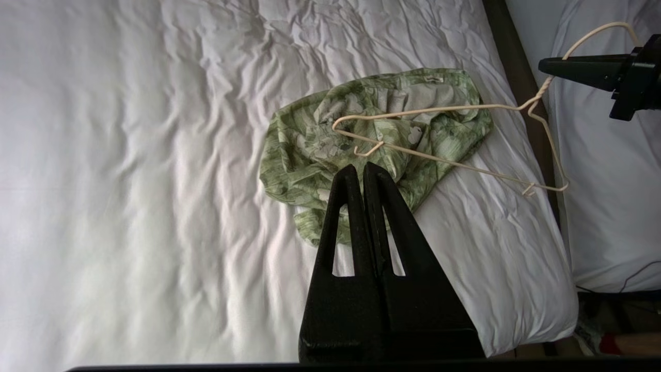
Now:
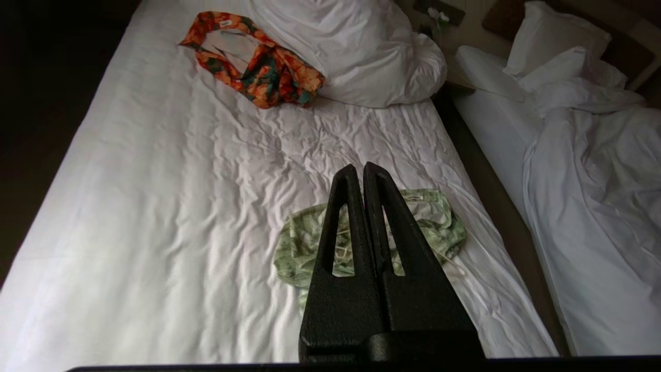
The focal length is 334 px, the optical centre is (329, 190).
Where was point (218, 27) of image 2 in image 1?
out of view
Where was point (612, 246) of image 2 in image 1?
[640, 131]
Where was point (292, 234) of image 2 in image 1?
[281, 138]
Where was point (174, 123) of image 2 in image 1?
out of view
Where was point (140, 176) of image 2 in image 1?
[55, 61]
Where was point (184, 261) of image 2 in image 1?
[142, 181]
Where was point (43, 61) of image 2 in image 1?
out of view
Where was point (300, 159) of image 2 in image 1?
[286, 28]
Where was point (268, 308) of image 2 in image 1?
[257, 232]
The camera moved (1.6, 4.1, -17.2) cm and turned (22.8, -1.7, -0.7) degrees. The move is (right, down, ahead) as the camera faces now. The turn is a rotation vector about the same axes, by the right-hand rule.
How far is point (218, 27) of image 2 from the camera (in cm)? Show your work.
Match in image 1: out of view, so can't triangulate
Depth by eye ≈ 106.1 cm
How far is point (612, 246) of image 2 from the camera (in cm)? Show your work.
Match in image 1: (640, 131)
Lens distortion: small
With the camera's turn undone = (640, 131) rotated by (-22.8, 1.7, 0.7) degrees = (663, 270)
Parallax in x = 663 - 612 = 51 px
Pixels from centre = 663 - 329 = 334 px
Depth = (focal length · move right - pixels from centre · move ahead) / parallax = (334 · 1.6 - 334 · (-17.2)) / 51 = (534.4 - (-5744.8)) / 51 = 6279.2 / 51 = 123.1 cm
